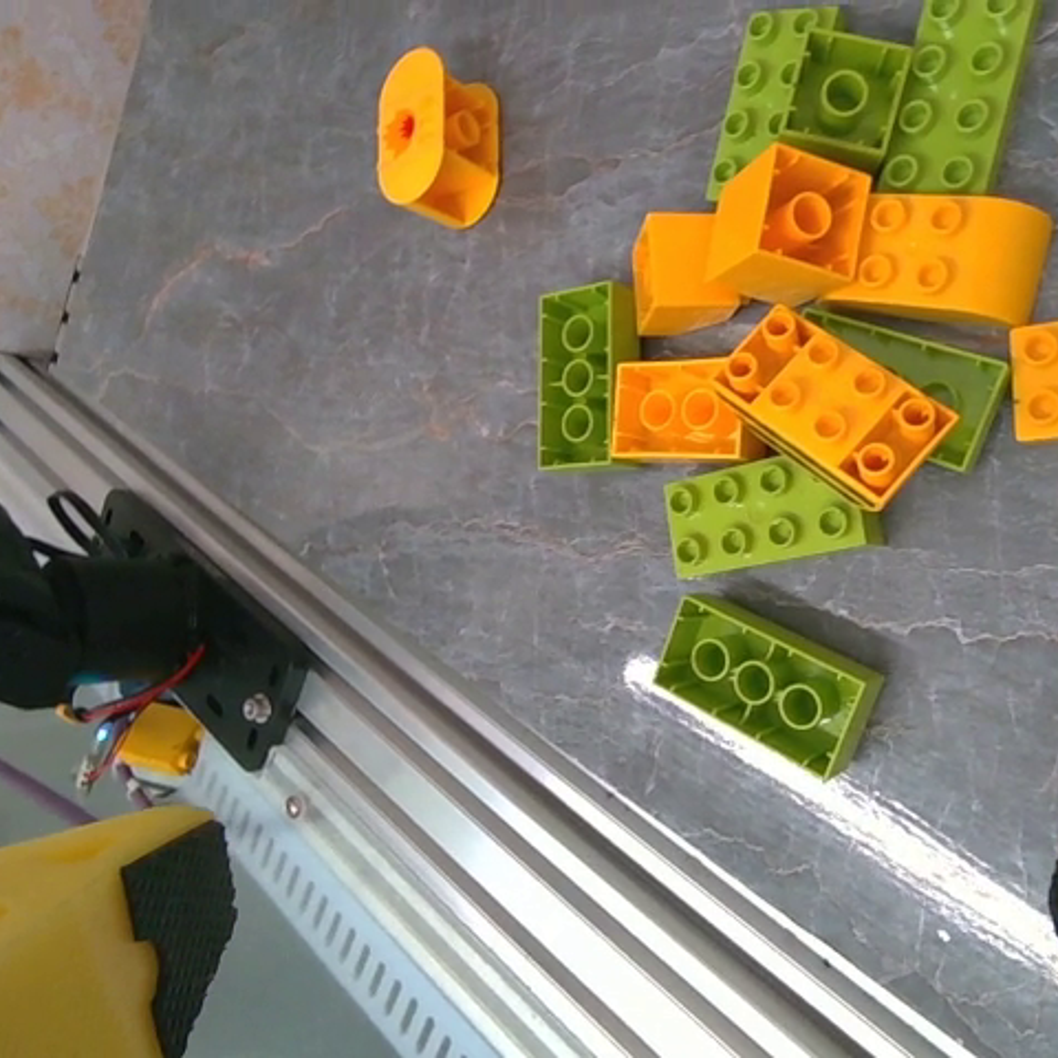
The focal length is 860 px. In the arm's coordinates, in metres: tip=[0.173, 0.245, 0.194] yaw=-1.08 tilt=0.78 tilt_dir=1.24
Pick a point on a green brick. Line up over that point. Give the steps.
Green brick: pixel (787, 693)
Where the gripper would land: (998, 693)
Offset right in the picture ≈ -0.054 m
Offset up in the picture ≈ -0.001 m
Picture right, in the arm's axes = (cos(yaw), sin(yaw)) = (cos(-1.08), sin(-1.08)) = (0.471, -0.882)
Picture up, in the arm's axes = (-sin(yaw), cos(yaw)) = (0.882, 0.471)
Move = offset right × picture right + offset up × picture up = -0.054 × (0.471, -0.882) + (-0.001) × (0.882, 0.471) = (-0.026, 0.047) m
Target = tip + move = (0.173, 0.245) + (-0.026, 0.047) = (0.147, 0.292) m
Length of the move = √((-0.026)² + 0.047²) = 0.054 m
Already lined up (within 0.02 m)? 0.054 ≥ 0.02, so no
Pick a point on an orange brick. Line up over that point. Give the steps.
Orange brick: pixel (787, 230)
Where the gripper would land: (998, 693)
Offset right in the picture ≈ -0.043 m
Offset up in the picture ≈ 0.130 m
Picture right, in the arm's axes = (cos(yaw), sin(yaw)) = (cos(-1.08), sin(-1.08)) = (0.471, -0.882)
Picture up, in the arm's axes = (-sin(yaw), cos(yaw)) = (0.882, 0.471)
Move = offset right × picture right + offset up × picture up = -0.043 × (0.471, -0.882) + 0.130 × (0.882, 0.471) = (0.094, 0.099) m
Target = tip + move = (0.173, 0.245) + (0.094, 0.099) = (0.267, 0.344) m
Length of the move = √(0.094² + 0.099²) = 0.137 m
Already lined up (within 0.02 m)? 0.137 ≥ 0.02, so no
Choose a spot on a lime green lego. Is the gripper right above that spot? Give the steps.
Lime green lego: pixel (587, 325)
Where the gripper would land: (998, 693)
Offset right in the picture ≈ -0.130 m
Offset up in the picture ≈ 0.124 m
Picture right, in the arm's axes = (cos(yaw), sin(yaw)) = (cos(-1.08), sin(-1.08)) = (0.471, -0.882)
Picture up, in the arm's axes = (-sin(yaw), cos(yaw)) = (0.882, 0.471)
Move = offset right × picture right + offset up × picture up = -0.130 × (0.471, -0.882) + 0.124 × (0.882, 0.471) = (0.048, 0.173) m
Target = tip + move = (0.173, 0.245) + (0.048, 0.173) = (0.221, 0.418) m
Length of the move = √(0.048² + 0.173²) = 0.180 m
Lined up (within 0.02 m)? 0.180 ≥ 0.02, so no
